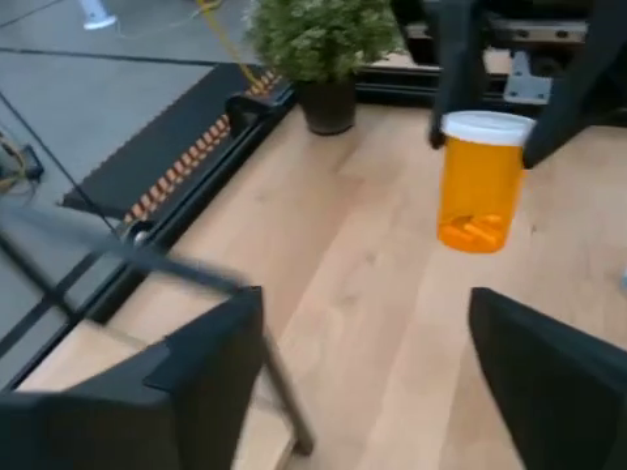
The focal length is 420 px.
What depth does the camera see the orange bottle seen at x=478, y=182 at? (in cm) 20.4 cm
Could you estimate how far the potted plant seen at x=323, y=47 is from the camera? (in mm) 423 mm
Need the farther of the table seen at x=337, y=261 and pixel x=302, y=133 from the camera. Pixel x=302, y=133
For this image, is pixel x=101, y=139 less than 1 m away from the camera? No
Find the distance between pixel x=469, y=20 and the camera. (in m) 0.220 m
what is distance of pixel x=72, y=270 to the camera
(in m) 1.643 m
